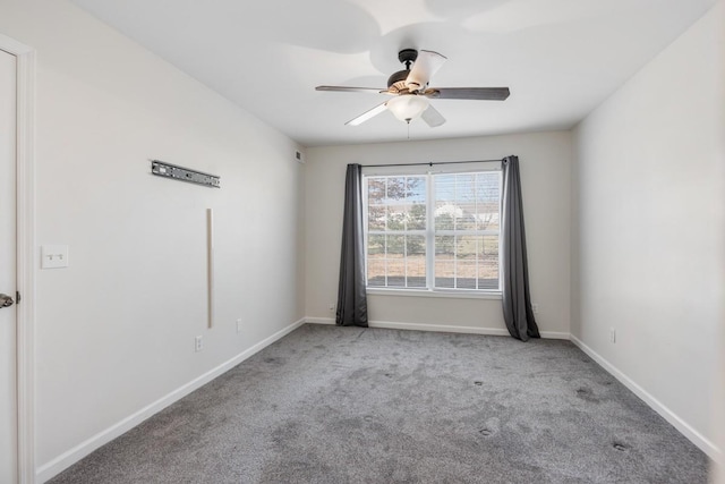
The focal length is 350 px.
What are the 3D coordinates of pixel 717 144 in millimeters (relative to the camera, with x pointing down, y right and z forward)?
(-539, 1964, 1927)

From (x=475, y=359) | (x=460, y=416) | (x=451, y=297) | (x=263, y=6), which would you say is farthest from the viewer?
(x=451, y=297)

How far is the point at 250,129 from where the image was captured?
11.6 ft

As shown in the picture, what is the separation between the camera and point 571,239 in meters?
4.08

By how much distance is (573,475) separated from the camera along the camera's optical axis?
5.88 feet

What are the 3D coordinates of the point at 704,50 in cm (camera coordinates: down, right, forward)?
(-110, 196, 200)

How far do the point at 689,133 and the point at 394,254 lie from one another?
3146 mm

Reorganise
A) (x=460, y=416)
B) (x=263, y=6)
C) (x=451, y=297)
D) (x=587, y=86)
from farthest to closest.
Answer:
1. (x=451, y=297)
2. (x=587, y=86)
3. (x=460, y=416)
4. (x=263, y=6)

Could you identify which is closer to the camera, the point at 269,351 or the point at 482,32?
the point at 482,32

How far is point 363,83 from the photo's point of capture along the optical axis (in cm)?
284

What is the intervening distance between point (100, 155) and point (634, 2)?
311 centimetres

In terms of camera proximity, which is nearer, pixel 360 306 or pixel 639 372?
pixel 639 372

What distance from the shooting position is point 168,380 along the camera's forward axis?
2537 mm

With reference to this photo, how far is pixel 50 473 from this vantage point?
5.84 ft

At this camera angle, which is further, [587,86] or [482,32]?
[587,86]

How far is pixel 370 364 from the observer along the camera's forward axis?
11.0ft

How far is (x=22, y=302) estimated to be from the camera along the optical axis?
65.8 inches

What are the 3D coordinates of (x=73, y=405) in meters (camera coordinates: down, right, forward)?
(0.89, -1.58, 1.90)

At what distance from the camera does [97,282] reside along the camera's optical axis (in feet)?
6.67

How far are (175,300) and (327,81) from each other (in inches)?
81.6

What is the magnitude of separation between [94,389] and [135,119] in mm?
1664

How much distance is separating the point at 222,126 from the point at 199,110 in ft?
0.94

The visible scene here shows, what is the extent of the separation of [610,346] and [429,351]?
1631mm
